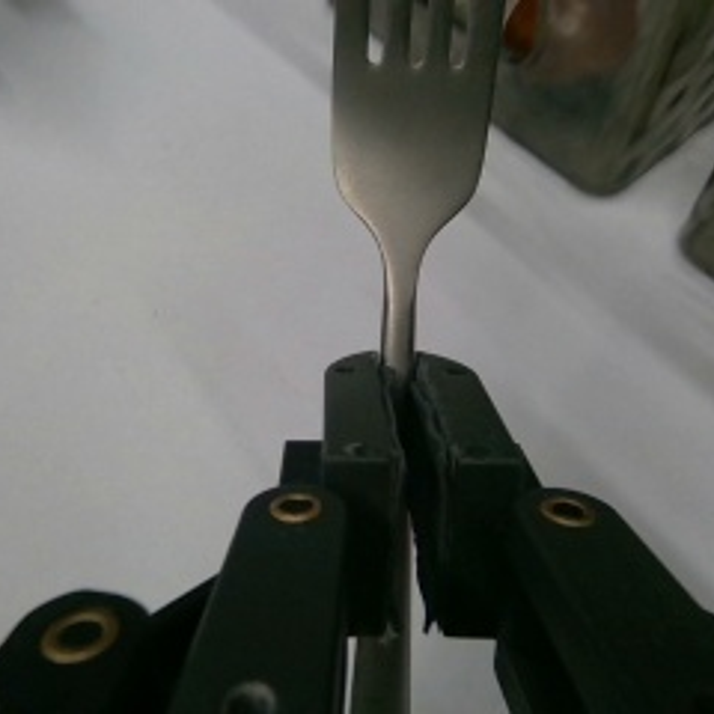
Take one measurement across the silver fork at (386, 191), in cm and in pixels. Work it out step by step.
True size ≈ 1.9 cm
Edges: (340, 191), (471, 191)
Apparent size = 471 - 340 = 131 px
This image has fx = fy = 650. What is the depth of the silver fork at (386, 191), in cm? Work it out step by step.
Depth = focal length × true size / apparent size = 650 × 1.9 / 131 = 9.4 cm
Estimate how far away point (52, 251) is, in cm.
22.9
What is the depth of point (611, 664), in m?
0.049
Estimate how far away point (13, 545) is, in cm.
18.1
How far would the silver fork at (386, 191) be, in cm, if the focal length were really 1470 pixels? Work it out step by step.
Depth = focal length × true size / apparent size = 1470 × 1.9 / 131 = 21.3 cm
